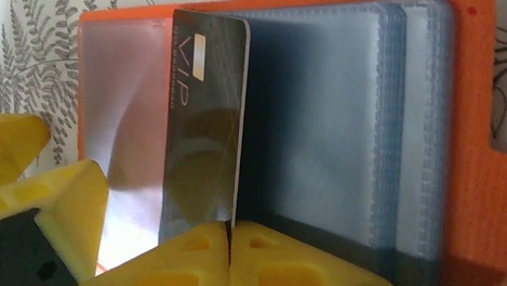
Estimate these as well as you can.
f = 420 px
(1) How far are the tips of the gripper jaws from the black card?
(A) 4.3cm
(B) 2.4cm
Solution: A
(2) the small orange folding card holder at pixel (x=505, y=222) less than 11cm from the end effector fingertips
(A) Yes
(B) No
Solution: A
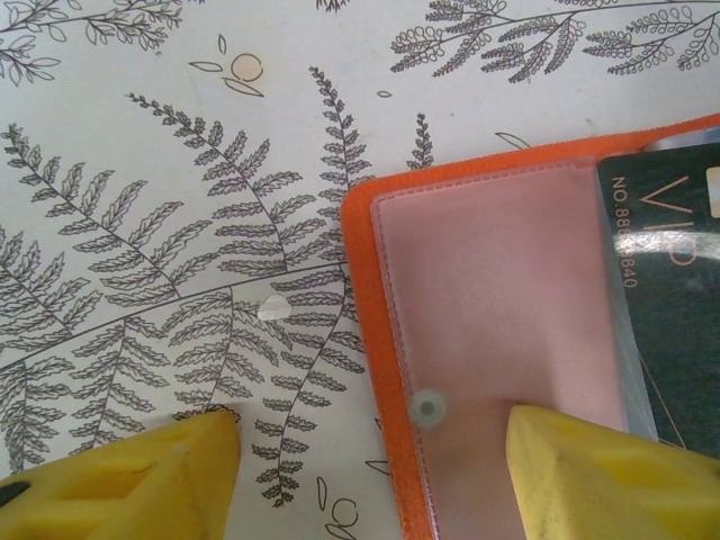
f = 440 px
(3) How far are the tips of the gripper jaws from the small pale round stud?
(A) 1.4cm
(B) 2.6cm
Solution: A
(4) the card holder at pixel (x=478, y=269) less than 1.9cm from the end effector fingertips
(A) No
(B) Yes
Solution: A
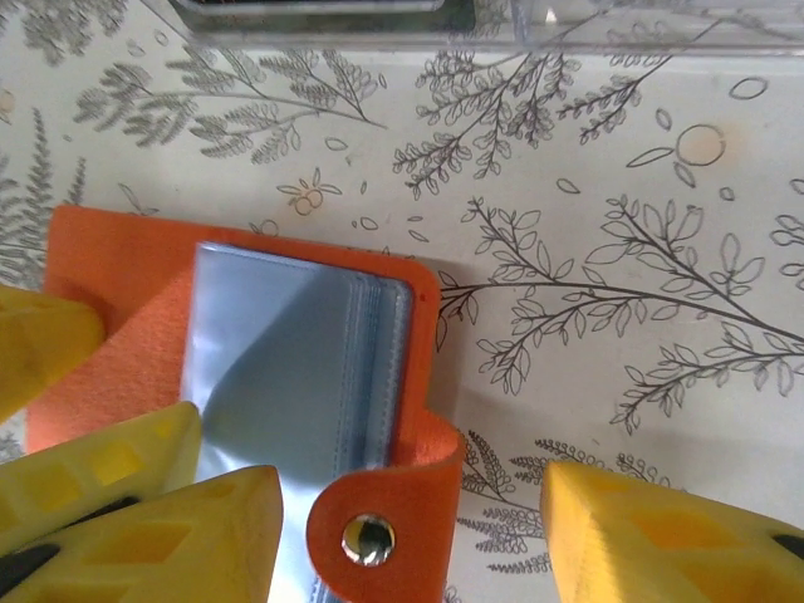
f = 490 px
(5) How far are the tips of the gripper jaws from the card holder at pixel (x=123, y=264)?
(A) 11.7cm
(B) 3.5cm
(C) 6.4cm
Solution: A
